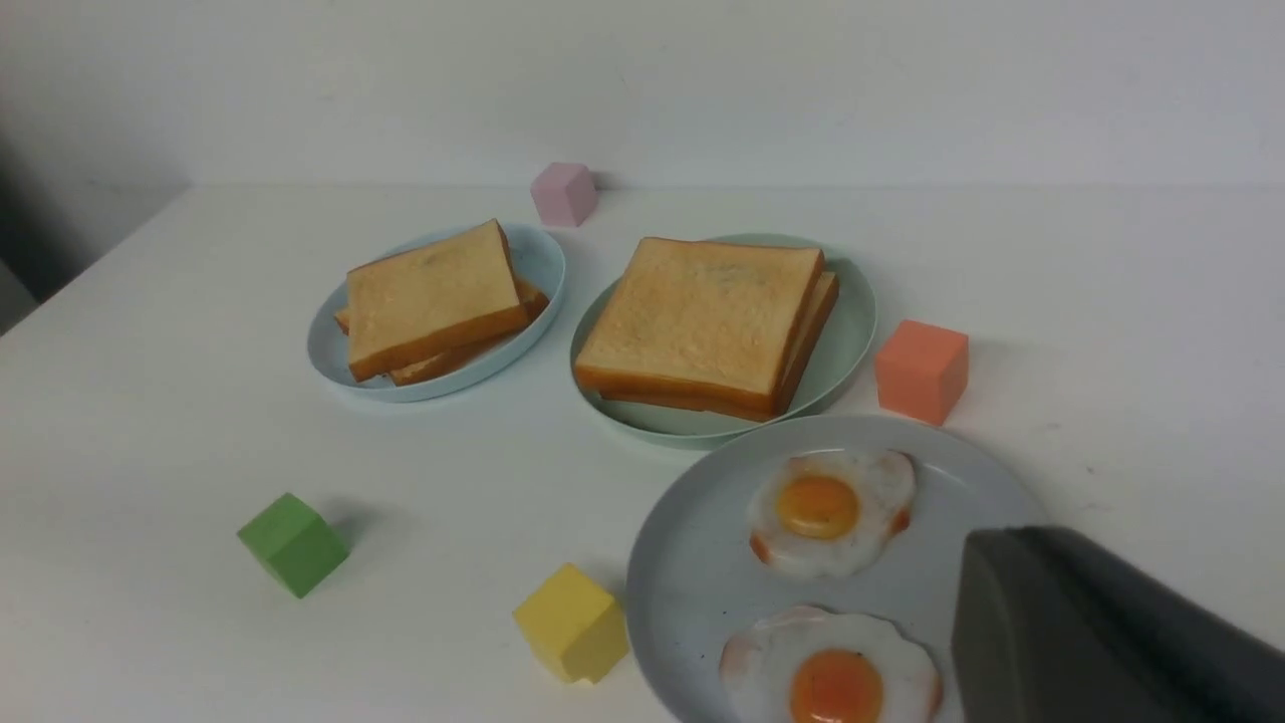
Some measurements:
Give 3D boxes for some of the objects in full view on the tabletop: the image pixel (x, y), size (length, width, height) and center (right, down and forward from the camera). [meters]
- yellow cube: [575, 628], [0.039, 0.035, 0.035], [-0.030, 0.124, 0.408] m
- orange cube: [922, 371], [0.037, 0.037, 0.037], [0.148, 0.010, 0.474] m

